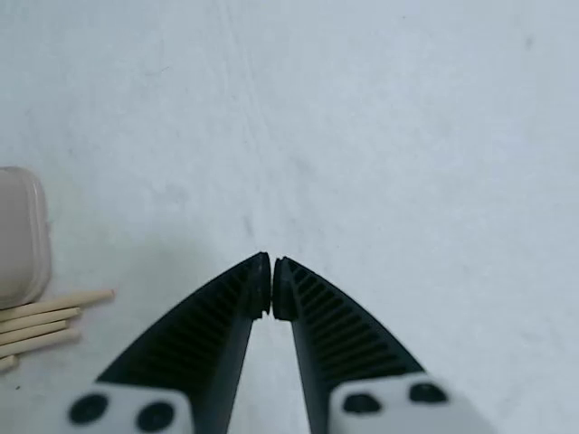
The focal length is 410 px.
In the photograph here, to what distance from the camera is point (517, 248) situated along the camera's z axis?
0.199 m

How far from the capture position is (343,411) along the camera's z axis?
73 mm

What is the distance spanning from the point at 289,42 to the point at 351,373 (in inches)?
7.29

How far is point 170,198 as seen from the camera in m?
0.213

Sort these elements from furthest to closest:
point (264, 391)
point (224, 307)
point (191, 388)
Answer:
point (264, 391) > point (224, 307) > point (191, 388)

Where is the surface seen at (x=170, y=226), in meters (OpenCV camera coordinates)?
(-0.058, 0.008, 0.211)

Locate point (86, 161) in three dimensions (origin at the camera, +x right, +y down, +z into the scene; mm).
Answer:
(-105, -26, 219)

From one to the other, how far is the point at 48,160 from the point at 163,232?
0.075 m

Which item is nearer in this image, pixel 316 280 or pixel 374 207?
pixel 316 280

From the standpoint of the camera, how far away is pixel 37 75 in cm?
22.9

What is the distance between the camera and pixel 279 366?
198 mm

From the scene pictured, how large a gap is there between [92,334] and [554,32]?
0.924 ft

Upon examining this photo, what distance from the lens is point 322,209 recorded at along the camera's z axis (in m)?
0.207

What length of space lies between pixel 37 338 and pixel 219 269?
9.6 centimetres

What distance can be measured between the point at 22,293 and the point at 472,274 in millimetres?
217

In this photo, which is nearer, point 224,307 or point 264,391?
point 224,307

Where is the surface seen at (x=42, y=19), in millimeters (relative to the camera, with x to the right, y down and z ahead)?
(-138, -109, 234)

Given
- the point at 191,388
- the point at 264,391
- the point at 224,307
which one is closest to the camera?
the point at 191,388

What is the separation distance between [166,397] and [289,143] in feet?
0.514

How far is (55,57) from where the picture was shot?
0.230 meters

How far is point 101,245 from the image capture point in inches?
8.35

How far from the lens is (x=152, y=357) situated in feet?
0.289
